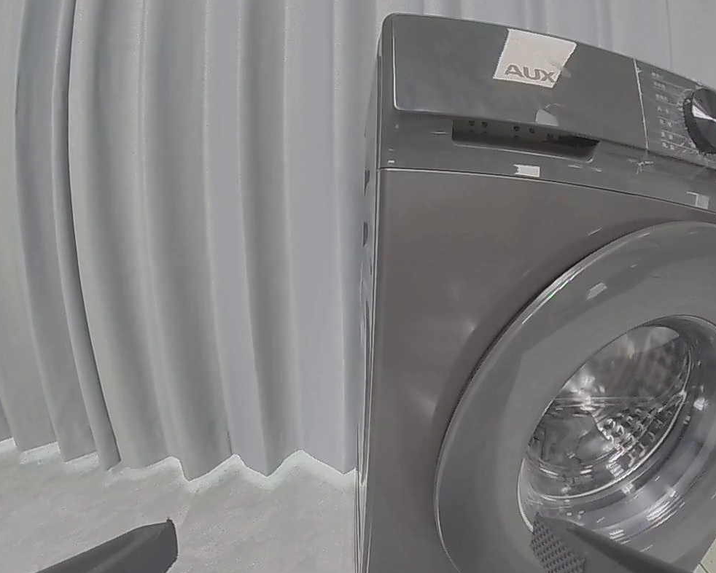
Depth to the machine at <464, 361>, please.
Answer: Around 31.4 cm.
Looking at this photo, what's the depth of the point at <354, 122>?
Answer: The depth is 75.0 cm.
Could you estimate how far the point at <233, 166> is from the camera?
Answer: Around 75.7 cm.
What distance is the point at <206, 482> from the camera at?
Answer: I'd say 87.7 cm.
